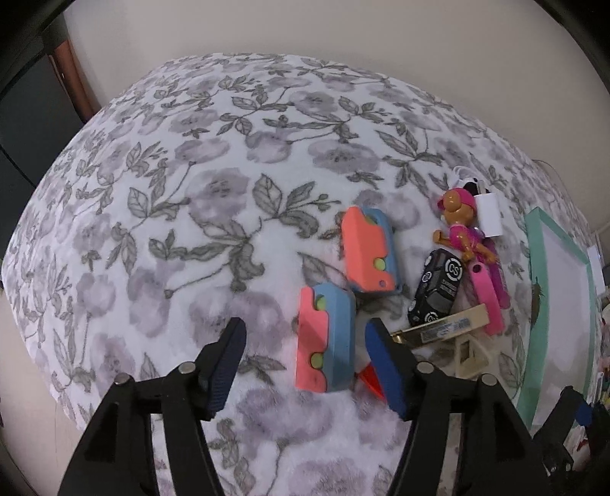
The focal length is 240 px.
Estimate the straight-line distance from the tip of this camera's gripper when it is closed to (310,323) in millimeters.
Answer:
17

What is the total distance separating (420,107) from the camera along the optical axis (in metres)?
0.29

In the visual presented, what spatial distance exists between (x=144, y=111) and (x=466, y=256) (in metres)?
0.51

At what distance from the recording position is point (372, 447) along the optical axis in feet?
0.44

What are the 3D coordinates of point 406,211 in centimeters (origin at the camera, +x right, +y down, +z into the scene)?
(9.9, -5.0, 20.8)

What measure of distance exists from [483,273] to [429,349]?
7.7 cm

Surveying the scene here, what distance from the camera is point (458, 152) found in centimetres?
25.3

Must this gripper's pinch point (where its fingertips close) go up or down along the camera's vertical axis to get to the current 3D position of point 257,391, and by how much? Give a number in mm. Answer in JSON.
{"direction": "down", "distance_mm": 58}

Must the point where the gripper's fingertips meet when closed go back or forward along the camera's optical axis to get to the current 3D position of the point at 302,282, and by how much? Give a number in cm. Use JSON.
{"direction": "forward", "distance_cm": 4.9}

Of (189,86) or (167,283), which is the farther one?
(189,86)

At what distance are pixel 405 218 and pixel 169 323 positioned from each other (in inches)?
8.96

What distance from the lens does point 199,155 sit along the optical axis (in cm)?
22.6

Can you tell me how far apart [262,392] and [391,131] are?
1.041 feet

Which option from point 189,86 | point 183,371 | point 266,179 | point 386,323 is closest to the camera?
point 183,371

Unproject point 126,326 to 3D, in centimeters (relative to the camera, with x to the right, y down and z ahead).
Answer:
(-15.5, 5.5, 15.6)

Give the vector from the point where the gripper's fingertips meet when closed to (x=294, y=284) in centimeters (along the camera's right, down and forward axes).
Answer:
(-0.7, -1.8, 4.8)

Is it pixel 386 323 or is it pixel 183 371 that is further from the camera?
pixel 386 323

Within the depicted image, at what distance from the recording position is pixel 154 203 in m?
0.20

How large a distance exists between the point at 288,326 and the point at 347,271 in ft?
0.19

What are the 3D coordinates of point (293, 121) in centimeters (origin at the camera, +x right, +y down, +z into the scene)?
(-1.3, -17.4, 25.1)

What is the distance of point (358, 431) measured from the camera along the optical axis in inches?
5.46

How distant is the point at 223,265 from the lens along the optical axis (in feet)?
0.59

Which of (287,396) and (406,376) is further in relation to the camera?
(287,396)

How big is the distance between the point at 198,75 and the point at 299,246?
0.43 meters

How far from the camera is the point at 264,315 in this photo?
169 mm

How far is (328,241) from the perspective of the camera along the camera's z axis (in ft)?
0.63

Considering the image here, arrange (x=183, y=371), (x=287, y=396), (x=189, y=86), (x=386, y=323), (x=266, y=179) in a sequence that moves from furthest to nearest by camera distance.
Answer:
(x=189, y=86), (x=266, y=179), (x=386, y=323), (x=287, y=396), (x=183, y=371)
